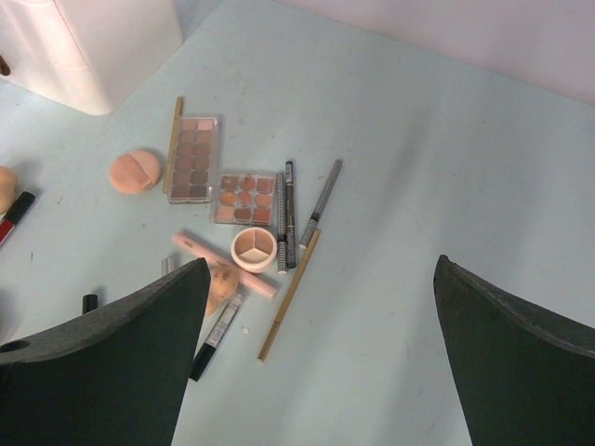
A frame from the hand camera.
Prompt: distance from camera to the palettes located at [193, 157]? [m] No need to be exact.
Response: Approximately 0.50 m

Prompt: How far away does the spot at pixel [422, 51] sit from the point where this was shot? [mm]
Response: Approximately 621 mm

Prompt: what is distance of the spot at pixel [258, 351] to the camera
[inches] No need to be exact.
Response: Approximately 16 in

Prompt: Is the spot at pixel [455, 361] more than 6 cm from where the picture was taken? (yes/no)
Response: Yes

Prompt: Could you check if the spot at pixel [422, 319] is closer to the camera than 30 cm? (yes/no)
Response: No

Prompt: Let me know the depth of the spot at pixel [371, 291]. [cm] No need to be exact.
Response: Approximately 43 cm

